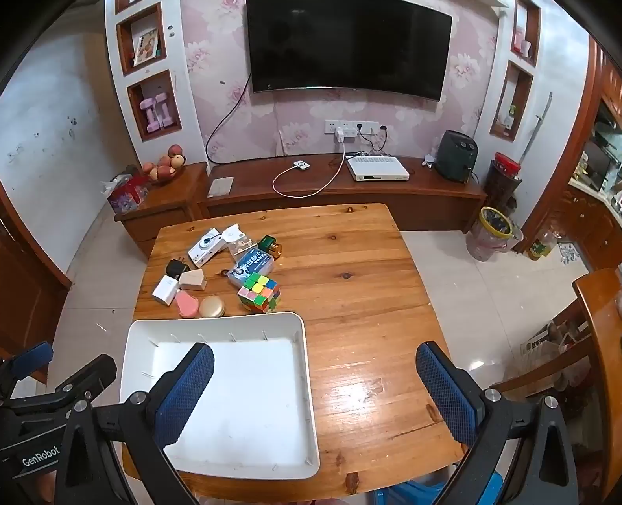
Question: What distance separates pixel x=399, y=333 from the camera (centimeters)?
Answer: 40.5 cm

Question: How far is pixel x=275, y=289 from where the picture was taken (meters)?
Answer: 0.421 m

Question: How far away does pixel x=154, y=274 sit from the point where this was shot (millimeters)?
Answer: 500 mm

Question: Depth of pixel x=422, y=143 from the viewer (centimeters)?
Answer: 138.7 cm

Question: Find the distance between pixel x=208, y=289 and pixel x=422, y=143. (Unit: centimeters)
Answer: 155.3 cm

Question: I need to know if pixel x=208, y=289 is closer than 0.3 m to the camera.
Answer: no

